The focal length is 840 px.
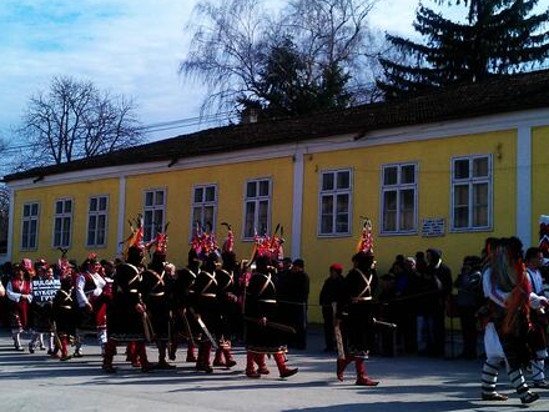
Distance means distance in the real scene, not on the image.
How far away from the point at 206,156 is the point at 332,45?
57.6 ft

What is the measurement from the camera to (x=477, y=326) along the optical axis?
18.0 m

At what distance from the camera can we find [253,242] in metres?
28.1

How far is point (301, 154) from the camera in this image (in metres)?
27.4

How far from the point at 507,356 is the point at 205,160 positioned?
68.1ft

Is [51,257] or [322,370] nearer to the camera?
[322,370]

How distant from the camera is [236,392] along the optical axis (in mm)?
12011

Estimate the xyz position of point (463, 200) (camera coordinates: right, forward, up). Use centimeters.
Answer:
(517, 2320, 15)

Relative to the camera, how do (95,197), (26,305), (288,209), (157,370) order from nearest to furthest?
(157,370)
(26,305)
(288,209)
(95,197)

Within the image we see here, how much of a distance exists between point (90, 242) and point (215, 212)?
297 inches

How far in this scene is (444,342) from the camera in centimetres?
1866

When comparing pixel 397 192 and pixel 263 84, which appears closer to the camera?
pixel 397 192

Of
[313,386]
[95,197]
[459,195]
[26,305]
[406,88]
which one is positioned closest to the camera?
[313,386]

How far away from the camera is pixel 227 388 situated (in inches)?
490

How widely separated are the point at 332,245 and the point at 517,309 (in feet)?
49.1

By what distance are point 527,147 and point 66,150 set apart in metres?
42.7

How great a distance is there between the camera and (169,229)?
3176cm

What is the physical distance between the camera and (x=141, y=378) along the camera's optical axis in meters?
13.7

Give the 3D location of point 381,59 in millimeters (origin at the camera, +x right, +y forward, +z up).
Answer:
(5691, 45141, 7825)

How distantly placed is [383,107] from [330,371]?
50.4ft

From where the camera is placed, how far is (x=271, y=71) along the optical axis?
46018mm

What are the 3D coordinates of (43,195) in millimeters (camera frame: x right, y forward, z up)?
(-10546, 38331, 483)

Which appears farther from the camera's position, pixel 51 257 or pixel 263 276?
pixel 51 257
